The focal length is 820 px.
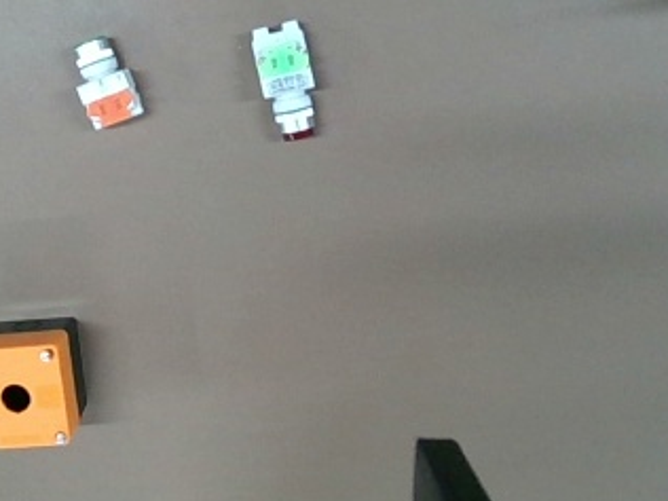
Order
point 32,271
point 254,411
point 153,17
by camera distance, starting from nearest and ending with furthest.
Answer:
point 153,17, point 32,271, point 254,411

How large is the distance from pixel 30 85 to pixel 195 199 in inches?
5.96

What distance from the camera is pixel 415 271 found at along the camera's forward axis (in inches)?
25.46

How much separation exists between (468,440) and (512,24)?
326 millimetres

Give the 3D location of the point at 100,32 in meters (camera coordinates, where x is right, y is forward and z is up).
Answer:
(-0.172, 0.579, 0.161)

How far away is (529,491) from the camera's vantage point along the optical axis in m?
0.70

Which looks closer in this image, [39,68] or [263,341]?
[39,68]

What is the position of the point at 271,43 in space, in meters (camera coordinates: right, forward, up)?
(-0.044, 0.570, 0.146)

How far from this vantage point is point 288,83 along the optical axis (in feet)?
1.88

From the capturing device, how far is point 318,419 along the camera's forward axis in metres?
0.67

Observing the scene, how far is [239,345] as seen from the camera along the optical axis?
650 millimetres

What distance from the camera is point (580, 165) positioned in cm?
63.7

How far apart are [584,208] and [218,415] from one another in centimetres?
32.5

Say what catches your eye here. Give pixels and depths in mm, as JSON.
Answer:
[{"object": "orange box", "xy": [22, 387], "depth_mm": 591}]

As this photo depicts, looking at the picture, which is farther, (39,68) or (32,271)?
(32,271)

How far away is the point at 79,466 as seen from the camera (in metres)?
0.67

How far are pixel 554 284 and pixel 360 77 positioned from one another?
219 millimetres

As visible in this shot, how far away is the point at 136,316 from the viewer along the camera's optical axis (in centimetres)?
63.7
